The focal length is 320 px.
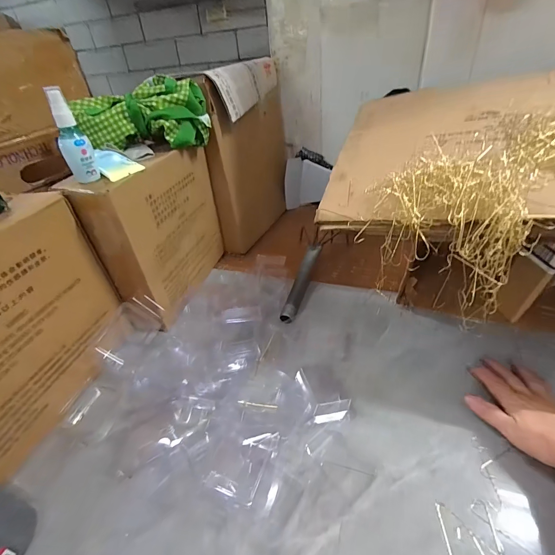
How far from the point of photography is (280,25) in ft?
2.624

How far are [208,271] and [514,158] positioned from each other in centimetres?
57.2

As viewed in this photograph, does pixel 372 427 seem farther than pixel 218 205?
No

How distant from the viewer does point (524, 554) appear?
1.018 ft

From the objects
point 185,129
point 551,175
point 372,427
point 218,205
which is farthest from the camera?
point 218,205

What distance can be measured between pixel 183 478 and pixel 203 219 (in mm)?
478

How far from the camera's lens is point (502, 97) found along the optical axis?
1.575 feet

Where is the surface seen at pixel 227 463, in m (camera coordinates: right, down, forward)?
(-0.060, 0.224, 0.393)

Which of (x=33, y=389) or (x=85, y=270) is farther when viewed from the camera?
(x=85, y=270)

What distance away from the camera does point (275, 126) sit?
2.844 feet

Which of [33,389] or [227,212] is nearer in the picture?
[33,389]

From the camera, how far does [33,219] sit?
16.25 inches

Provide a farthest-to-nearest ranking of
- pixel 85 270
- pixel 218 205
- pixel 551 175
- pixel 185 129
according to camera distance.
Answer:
pixel 218 205 → pixel 185 129 → pixel 85 270 → pixel 551 175

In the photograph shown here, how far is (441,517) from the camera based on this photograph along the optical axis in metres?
0.340

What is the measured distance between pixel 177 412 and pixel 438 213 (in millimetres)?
422

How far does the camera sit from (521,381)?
0.432m

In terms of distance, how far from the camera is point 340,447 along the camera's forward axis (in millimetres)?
406

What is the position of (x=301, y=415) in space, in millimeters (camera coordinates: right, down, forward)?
(32, 185, 438)

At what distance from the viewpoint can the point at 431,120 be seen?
1.657ft

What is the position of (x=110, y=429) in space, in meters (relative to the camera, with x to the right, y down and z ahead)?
(-0.234, 0.213, 0.456)

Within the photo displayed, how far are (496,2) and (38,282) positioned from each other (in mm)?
859

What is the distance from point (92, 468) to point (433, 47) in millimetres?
906

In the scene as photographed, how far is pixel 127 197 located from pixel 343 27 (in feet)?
2.188
